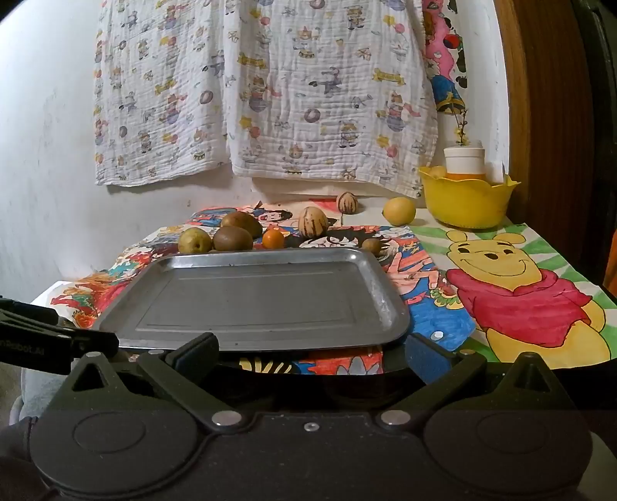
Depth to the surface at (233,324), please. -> Approx. 265 mm
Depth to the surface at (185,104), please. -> Approx. 608 mm
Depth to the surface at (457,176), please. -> Approx. 476 mm
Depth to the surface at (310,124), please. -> Approx. 590 mm
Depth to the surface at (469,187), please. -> Approx. 426 mm
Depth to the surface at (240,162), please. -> Approx. 598 mm
